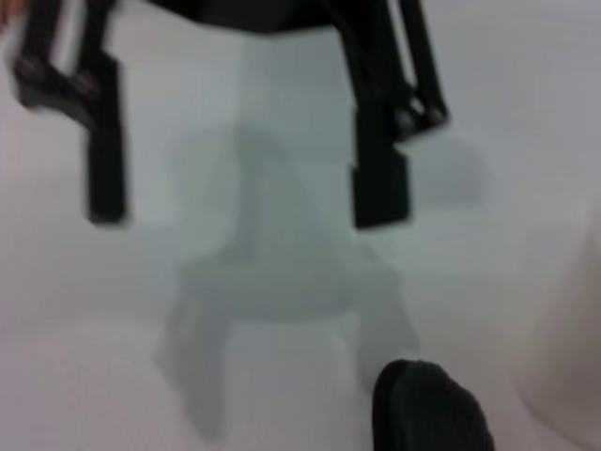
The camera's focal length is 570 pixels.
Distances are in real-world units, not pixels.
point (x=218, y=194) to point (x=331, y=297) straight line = 0.079 m.
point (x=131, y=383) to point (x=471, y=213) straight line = 0.198 m.
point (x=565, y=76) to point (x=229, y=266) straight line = 0.306 m.
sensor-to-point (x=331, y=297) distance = 0.264 m.
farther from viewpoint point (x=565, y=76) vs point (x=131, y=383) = Point (x=565, y=76).
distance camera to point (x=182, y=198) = 0.283 m.
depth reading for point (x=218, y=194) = 0.289 m.
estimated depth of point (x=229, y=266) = 0.264 m.
